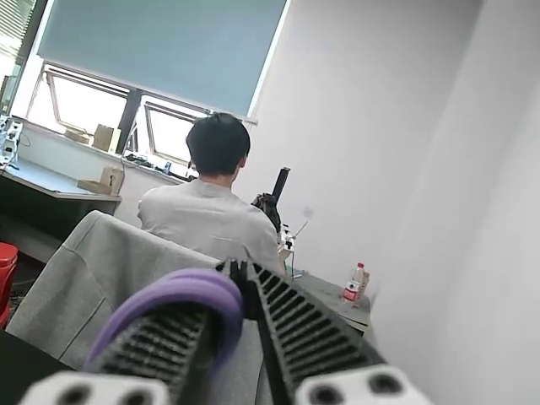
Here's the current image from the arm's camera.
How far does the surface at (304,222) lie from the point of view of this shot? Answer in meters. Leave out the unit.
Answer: 2.38
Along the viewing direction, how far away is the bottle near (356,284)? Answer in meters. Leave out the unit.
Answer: 2.01
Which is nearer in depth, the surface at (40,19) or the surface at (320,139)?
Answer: surface at (320,139)
